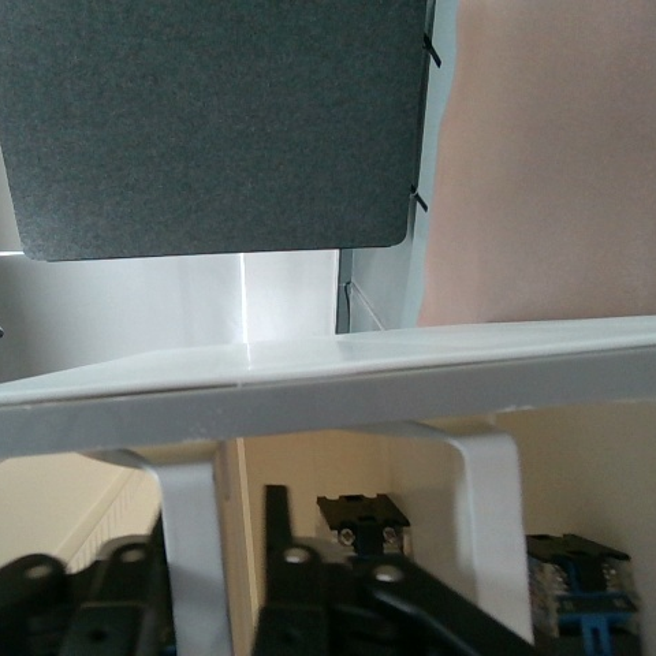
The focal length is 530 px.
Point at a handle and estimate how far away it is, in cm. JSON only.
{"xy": [186, 547], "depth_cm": 11.1}
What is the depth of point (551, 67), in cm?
34.6
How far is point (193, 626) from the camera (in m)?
0.112
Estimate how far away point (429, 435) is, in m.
0.120
